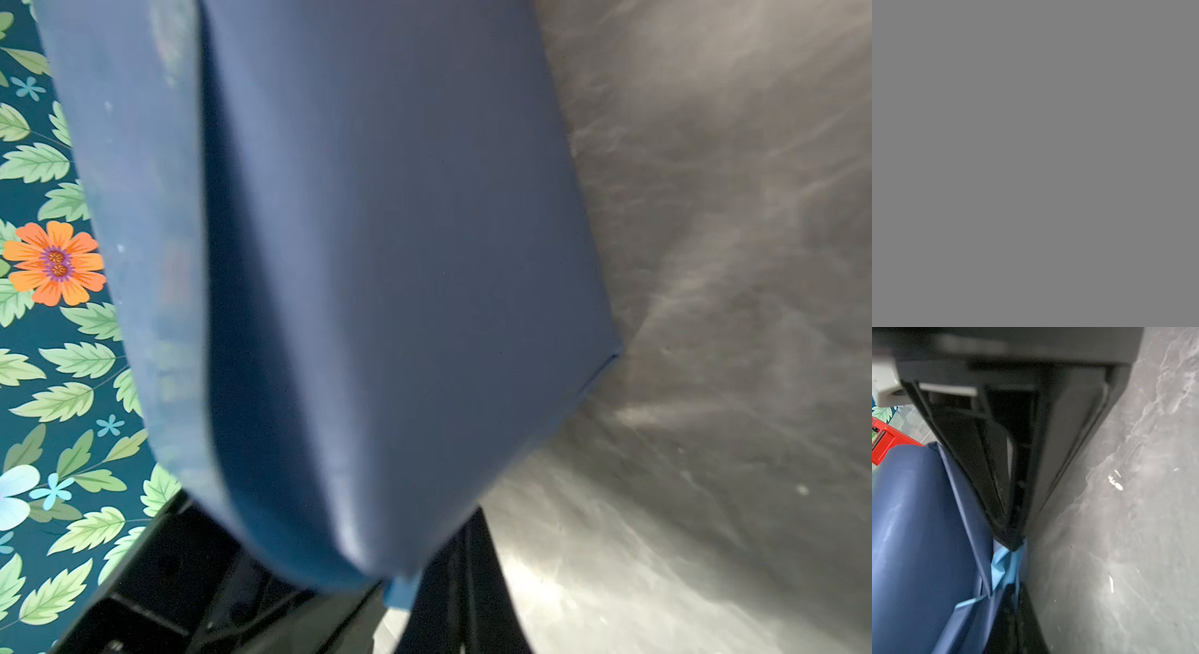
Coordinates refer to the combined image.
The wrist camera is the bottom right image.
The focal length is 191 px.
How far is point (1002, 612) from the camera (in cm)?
7.5
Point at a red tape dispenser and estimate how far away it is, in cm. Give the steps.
Pixel: (878, 442)
Endpoints: (872, 462), (893, 427)
Apparent size = sqrt((893 - 872)^2 + (462 - 427)^2) = 41 px
Physical size: about 4.8 cm
Depth = focal length * physical size / apparent size = 191 * 4.8 / 41 = 22.4 cm
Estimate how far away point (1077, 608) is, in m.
0.10
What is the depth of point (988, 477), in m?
0.09
